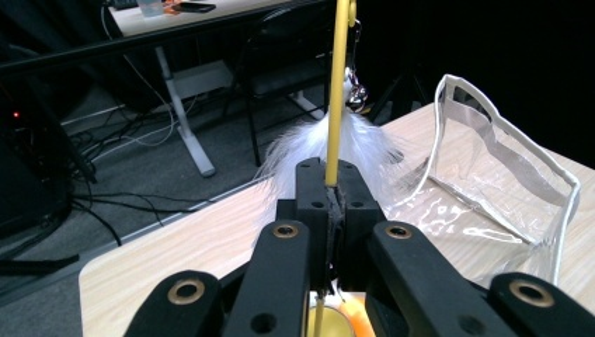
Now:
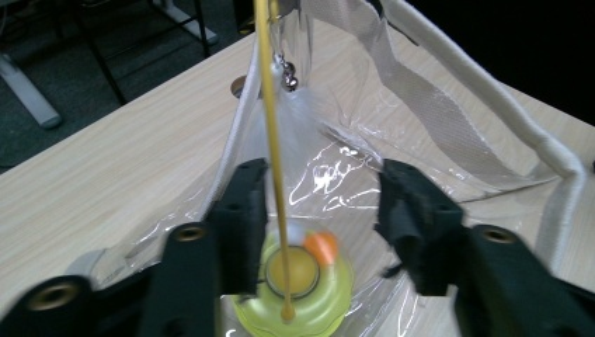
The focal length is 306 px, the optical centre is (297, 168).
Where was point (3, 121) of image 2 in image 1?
[178, 168]
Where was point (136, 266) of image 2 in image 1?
hidden
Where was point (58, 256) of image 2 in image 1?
hidden
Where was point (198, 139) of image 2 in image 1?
hidden
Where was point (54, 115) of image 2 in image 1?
[211, 168]
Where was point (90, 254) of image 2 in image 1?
hidden
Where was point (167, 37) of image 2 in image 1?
[295, 119]
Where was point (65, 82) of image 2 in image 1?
[220, 145]
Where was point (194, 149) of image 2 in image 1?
hidden
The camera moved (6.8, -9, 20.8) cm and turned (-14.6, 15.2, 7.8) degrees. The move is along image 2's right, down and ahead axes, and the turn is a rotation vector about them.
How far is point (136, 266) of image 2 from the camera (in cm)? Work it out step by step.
Match in image 1: hidden, so can't triangulate
Depth ≈ 25.2 cm
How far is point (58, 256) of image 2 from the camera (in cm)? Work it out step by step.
Match in image 1: hidden, so can't triangulate
Depth ≈ 26.0 cm
